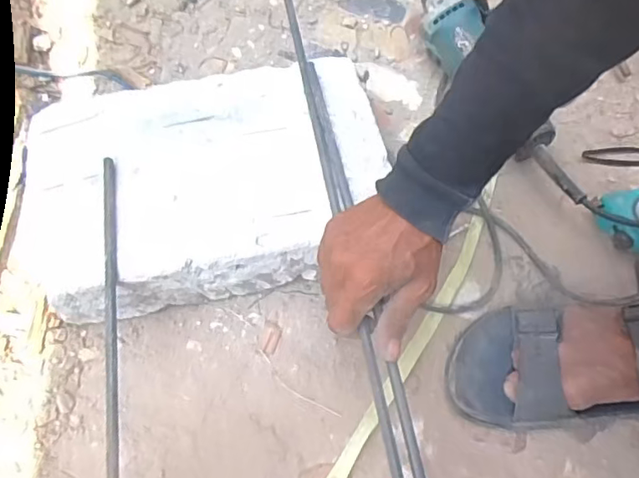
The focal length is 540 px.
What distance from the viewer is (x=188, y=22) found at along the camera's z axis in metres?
0.712

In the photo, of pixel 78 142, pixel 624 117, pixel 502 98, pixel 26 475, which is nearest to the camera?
pixel 502 98

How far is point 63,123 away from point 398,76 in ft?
1.248

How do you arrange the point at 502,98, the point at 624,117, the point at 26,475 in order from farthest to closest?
the point at 624,117 → the point at 26,475 → the point at 502,98

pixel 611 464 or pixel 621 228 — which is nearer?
pixel 611 464

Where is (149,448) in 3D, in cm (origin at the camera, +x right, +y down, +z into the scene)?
(-15.0, 18.5, 47.6)

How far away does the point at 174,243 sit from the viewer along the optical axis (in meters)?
0.452

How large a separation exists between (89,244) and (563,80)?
38.2cm

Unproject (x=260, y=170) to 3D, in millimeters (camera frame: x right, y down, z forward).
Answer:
(-53, -62, 485)

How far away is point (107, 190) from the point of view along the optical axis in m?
0.470

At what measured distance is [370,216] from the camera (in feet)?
1.327

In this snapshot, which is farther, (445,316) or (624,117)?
(624,117)

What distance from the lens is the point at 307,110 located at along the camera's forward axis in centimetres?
50.7

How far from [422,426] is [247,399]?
6.30 inches

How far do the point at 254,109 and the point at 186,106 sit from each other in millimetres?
65

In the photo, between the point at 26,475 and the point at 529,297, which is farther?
the point at 529,297

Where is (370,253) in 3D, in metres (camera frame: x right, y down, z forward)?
(0.036, 0.010, 0.383)

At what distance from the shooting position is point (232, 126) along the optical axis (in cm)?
50.2

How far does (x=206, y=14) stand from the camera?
28.24 inches

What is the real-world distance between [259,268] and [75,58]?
416 mm

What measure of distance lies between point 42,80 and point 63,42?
0.244 ft

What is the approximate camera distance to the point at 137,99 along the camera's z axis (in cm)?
51.8

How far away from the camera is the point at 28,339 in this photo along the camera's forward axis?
1.676 feet
